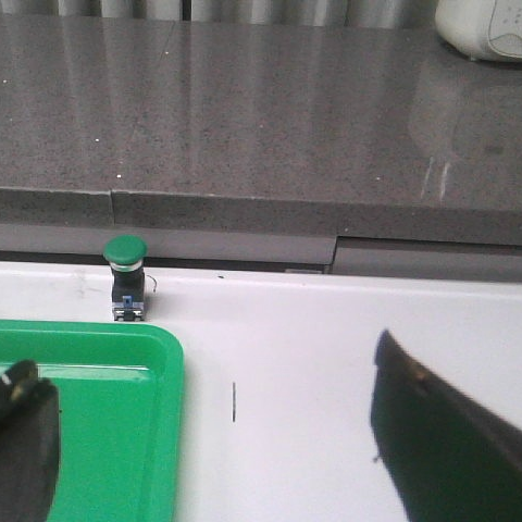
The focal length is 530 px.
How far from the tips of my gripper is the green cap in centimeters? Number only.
36.9
